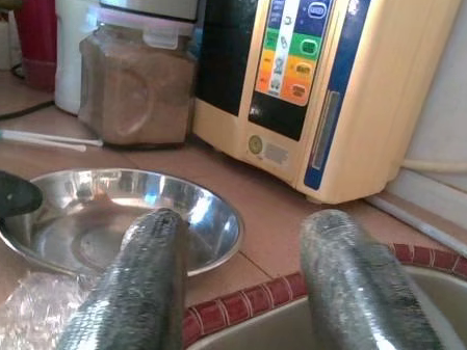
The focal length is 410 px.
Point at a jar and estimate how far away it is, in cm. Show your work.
Location: (136, 84)
Opposite edges: (131, 144), (140, 16)
Size in pixels = √((140 - 131)² + (144 - 16)²) = 128 px
Actual size ≈ 13.4 cm
Distance from the camera = focal length · actual size / size in pixels = 410 · 13.4 / 128 = 42.9 cm
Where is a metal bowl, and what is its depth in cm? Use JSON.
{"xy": [72, 237], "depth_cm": 28.9}
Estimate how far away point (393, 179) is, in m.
0.474
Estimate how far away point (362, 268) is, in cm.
7.0
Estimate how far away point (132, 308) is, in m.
0.062
